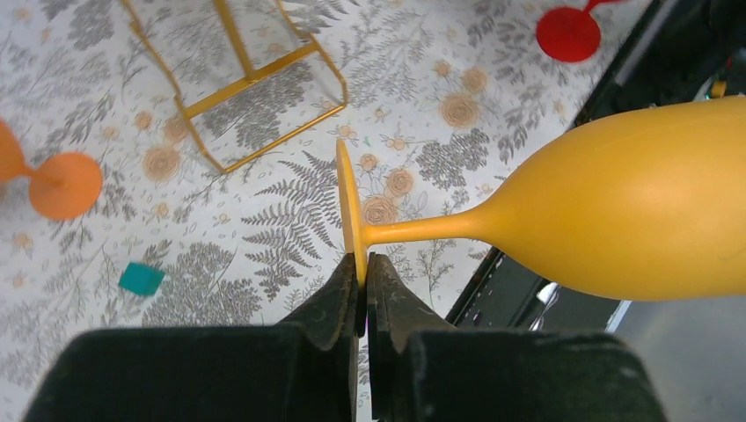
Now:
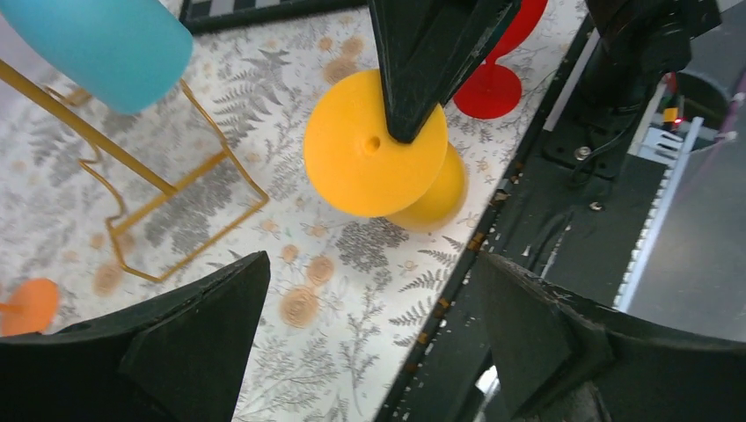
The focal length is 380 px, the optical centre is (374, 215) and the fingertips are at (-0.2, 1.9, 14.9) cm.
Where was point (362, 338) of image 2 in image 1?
[439, 249]
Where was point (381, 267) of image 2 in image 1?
[459, 187]
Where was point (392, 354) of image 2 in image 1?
[466, 265]
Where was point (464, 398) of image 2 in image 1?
[526, 305]
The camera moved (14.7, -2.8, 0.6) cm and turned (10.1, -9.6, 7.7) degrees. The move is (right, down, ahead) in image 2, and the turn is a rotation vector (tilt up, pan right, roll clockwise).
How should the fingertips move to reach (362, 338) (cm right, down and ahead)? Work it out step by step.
Match in image 1: (439, 249)
Lens distortion: small
Without the rotation = (439, 249) rotated by (-10.1, 9.6, -7.7) degrees = (519, 307)
Disparity in x = 519 - 362 = 157 px
Pixels from centre = 519 - 374 = 145 px
Depth = (focal length * move right - pixels from centre * move ahead) / disparity = (380 * 14.7 - 145 * 0.6) / 157 = (5586 - 87) / 157 = 5499 / 157 = 35.0 cm
Right of the camera ≈ -1.1 cm
Down from the camera ≈ 11.5 cm
From the fingertips = (right, down, depth) - fingertips = (-1.1, 11.5, 35.0) - (-0.2, 1.9, 14.9) = (-0.9, 9.6, 20.1) cm
Between the fingers? no
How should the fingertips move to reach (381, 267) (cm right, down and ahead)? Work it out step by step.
Match in image 1: (459, 187)
Lens distortion: small
Without the rotation = (459, 187) rotated by (-10.1, 9.6, -7.7) degrees = (529, 238)
Disparity in x = 529 - 381 = 148 px
Pixels from centre = 529 - 374 = 155 px
Depth = (focal length * move right - pixels from centre * move ahead) / disparity = (380 * 14.7 - 155 * 0.6) / 148 = (5586 - 93) / 148 = 5493 / 148 = 37.1 cm
Right of the camera = (x - centre x) * depth / focal length = (381 - 374) * 37.1 / 380 = 0.7 cm
Down from the camera = (y - centre y) * depth / focal length = (267 - 215) * 37.1 / 380 = 5.1 cm
From the fingertips = (right, down, depth) - fingertips = (0.7, 5.1, 37.1) - (-0.2, 1.9, 14.9) = (0.9, 3.2, 22.2) cm
Between the fingers? no
